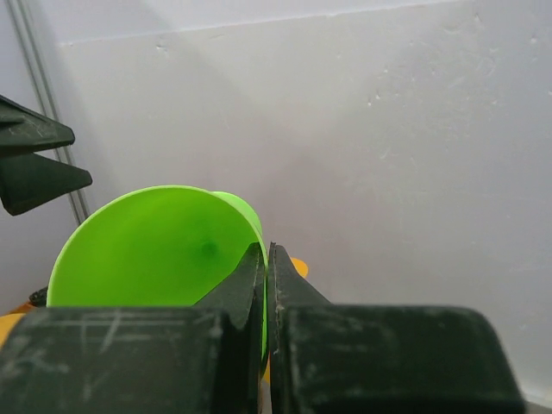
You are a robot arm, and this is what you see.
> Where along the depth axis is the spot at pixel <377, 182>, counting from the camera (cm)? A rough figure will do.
Approximately 54 cm.
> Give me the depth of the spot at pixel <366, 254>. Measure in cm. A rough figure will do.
Approximately 59 cm.
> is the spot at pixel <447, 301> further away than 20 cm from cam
Yes.
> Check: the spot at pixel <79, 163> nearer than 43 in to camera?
Yes.
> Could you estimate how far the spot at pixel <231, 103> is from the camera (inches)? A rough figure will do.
Approximately 24 in.
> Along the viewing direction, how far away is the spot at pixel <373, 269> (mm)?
Approximately 598 mm.
